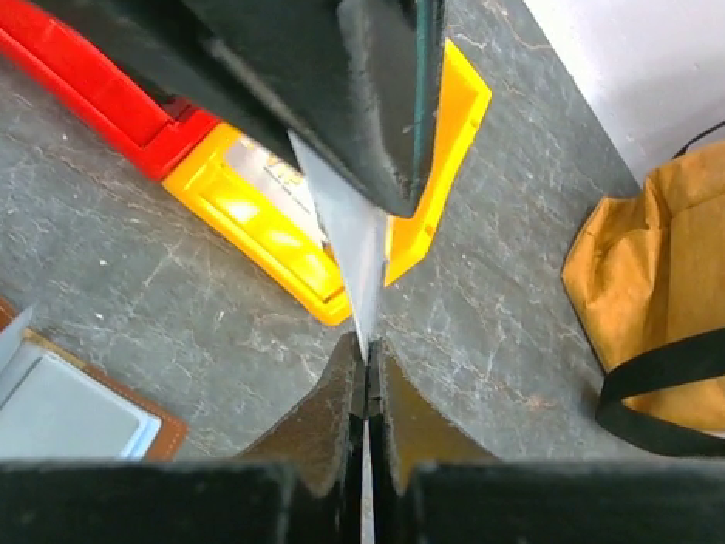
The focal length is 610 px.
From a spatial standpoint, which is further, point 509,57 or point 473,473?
point 509,57

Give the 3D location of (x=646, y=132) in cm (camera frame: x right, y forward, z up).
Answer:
(31.9, 67.0, 15.7)

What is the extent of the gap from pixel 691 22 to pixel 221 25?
2.106 ft

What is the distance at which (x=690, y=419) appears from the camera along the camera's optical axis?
1.659 ft

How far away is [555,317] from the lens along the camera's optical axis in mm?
529

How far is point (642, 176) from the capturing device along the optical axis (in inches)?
27.19

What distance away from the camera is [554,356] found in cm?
51.6

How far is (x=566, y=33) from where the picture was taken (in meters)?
0.63

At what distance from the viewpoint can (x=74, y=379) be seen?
0.27m

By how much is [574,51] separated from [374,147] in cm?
62.5

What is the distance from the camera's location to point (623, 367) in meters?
0.48

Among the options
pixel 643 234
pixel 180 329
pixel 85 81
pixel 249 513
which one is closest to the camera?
pixel 249 513

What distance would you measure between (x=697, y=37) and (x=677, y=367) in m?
0.35

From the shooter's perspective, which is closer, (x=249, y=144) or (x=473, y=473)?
(x=473, y=473)

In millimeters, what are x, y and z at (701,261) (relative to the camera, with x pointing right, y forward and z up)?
(269, 472, 8)

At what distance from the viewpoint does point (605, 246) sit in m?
0.56

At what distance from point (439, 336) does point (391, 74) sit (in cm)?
35.5
